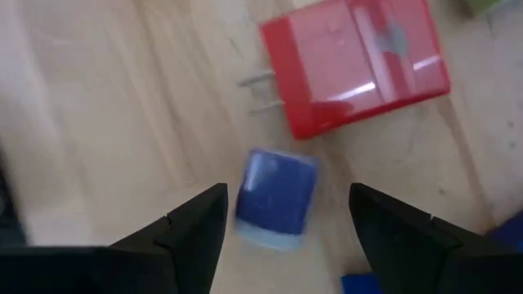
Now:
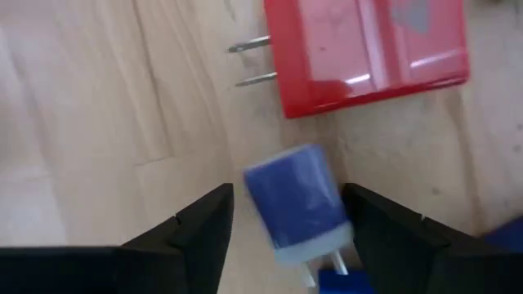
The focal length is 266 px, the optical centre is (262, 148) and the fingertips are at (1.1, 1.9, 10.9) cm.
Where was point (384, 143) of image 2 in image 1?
[388, 152]
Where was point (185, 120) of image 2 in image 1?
[205, 149]
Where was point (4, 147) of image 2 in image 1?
[46, 188]
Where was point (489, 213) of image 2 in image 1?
[496, 208]
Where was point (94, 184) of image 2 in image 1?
[126, 214]
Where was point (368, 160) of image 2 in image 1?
[374, 169]
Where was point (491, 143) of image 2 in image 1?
[487, 142]
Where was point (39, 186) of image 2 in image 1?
[77, 219]
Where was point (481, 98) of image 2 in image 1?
[471, 102]
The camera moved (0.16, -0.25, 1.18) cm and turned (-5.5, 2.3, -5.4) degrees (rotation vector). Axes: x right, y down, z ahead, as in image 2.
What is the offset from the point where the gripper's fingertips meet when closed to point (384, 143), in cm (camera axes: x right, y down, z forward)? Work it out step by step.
Match in image 1: (388, 152)
Lens distortion: small
Corrected for the turn = (388, 152) rotated by (5.5, -2.3, 5.4) degrees = (376, 138)
Parallax in x = 376 - 384 = -8 px, too small to triangulate
Depth ≈ 10.5 cm
Right of the camera = (x - centre x) × depth / focal length = (384 - 262) × 10.5 / 266 = 4.8 cm
Down from the camera = (y - centre y) × depth / focal length = (143 - 148) × 10.5 / 266 = -0.2 cm
From the fingertips = (right, down, depth) - fingertips = (4.8, -0.2, 10.5) - (1.1, 1.9, 10.9) = (3.7, -2.1, -0.4) cm
Would closing now pinch that exact spot? no
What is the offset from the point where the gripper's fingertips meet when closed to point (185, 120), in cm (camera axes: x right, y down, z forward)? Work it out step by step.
Match in image 1: (205, 149)
Lens distortion: small
Corrected for the turn = (205, 149) rotated by (5.5, -2.3, 5.4) degrees = (195, 117)
Parallax in x = 195 - 185 = 10 px
Pixels from centre = 195 - 262 = -67 px
Depth = (focal length × move right - pixels from centre × move ahead) / parallax = (266 × 0.16 - (-67) × 1.18) / 10 = (42.56 - (-79.06)) / 10 = 121.62 / 10 = 12.2 cm
Right of the camera = (x - centre x) × depth / focal length = (185 - 262) × 12.2 / 266 = -3.5 cm
Down from the camera = (y - centre y) × depth / focal length = (120 - 148) × 12.2 / 266 = -1.3 cm
From the fingertips = (right, down, depth) - fingertips = (-3.5, -1.3, 12.2) - (1.1, 1.9, 10.9) = (-4.6, -3.2, 1.3) cm
Would closing now pinch that exact spot? no
